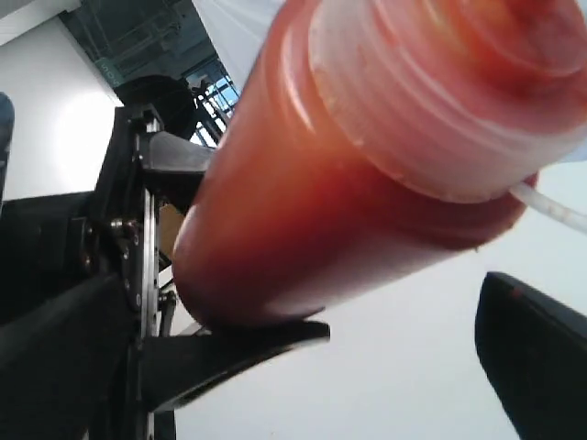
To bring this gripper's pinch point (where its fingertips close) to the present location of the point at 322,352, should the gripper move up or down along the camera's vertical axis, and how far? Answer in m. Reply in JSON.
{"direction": "down", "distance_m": 0.176}

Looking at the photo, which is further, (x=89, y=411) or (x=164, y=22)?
(x=164, y=22)

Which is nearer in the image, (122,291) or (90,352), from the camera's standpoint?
(90,352)

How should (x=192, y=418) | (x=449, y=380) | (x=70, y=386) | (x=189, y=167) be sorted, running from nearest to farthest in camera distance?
(x=70, y=386) → (x=189, y=167) → (x=449, y=380) → (x=192, y=418)

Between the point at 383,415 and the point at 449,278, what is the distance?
0.220 m

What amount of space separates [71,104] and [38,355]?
4174 mm

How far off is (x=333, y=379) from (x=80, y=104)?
3.841m

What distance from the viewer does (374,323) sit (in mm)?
616

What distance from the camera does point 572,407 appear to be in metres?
0.069

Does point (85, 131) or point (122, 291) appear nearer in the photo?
point (122, 291)

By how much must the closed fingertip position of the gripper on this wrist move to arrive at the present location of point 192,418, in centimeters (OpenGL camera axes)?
(-15.5, -29.4, -56.8)

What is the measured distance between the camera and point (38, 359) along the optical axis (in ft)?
0.234

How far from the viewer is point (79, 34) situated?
13.156ft

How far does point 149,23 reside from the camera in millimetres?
3980

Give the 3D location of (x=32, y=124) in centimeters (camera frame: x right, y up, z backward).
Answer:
(-202.4, 60.0, -354.1)

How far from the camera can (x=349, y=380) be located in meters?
0.534

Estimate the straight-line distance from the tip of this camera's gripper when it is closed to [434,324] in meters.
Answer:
0.455

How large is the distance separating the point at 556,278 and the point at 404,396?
0.201 metres

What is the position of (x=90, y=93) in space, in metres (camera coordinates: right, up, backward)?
(-1.721, 0.912, -3.861)

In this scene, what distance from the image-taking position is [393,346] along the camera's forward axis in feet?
1.776

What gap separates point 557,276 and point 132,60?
424.7cm

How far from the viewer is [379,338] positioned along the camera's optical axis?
0.576 m

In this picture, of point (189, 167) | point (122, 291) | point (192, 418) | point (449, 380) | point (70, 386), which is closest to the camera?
point (70, 386)

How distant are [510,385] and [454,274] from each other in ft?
1.799

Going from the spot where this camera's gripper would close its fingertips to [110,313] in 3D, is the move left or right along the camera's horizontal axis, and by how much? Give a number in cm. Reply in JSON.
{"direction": "left", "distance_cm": 4.0}

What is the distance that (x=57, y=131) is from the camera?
3.613 meters

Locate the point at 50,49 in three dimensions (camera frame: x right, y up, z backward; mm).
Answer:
(-2066, 1300, -3888)
